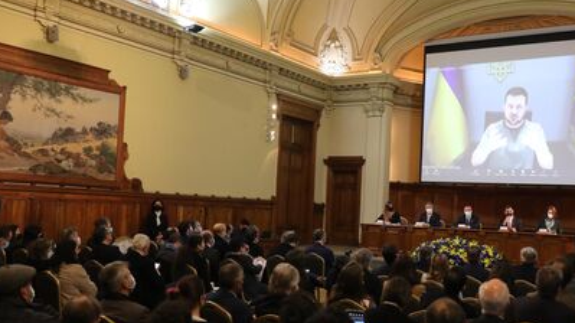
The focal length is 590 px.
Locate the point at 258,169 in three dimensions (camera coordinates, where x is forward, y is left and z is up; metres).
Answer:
(12.36, 0.60, -0.17)

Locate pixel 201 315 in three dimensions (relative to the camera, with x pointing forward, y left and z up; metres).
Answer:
(3.33, 0.49, -0.87)

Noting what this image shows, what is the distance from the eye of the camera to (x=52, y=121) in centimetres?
862

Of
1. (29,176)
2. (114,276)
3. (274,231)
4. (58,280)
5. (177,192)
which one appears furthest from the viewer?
(274,231)

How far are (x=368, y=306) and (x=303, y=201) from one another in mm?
10147

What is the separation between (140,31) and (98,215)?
3.13 meters

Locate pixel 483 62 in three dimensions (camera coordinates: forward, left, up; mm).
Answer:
(12362, -4176, 2101)

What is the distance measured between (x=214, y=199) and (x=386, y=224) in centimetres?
345

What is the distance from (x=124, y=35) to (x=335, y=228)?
707 cm

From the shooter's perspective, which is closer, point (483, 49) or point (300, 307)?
point (300, 307)

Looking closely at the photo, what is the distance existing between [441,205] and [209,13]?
722cm

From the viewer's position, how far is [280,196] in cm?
1316

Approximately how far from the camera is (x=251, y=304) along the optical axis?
12.5 feet

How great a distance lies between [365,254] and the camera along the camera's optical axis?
17.3 ft

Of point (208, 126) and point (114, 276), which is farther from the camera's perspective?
point (208, 126)

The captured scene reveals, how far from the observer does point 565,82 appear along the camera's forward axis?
11314 millimetres

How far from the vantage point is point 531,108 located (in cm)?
1173

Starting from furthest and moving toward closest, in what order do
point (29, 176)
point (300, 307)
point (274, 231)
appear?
1. point (274, 231)
2. point (29, 176)
3. point (300, 307)

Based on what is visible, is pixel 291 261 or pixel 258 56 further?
pixel 258 56

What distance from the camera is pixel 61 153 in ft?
28.6

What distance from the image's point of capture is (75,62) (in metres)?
8.89

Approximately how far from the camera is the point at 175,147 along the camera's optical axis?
10.5 m

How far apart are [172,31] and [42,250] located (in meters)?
6.27
